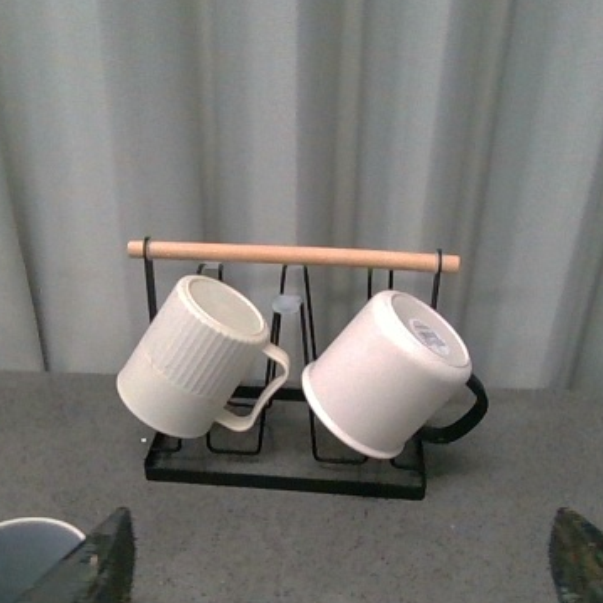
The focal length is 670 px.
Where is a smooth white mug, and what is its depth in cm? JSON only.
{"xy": [383, 375], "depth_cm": 44.0}
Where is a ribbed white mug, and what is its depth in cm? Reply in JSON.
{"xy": [194, 356], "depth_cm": 45.7}
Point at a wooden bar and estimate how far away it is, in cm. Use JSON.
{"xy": [291, 254], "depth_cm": 50.5}
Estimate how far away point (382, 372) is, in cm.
43.9
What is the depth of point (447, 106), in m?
0.553
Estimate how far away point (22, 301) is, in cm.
66.6
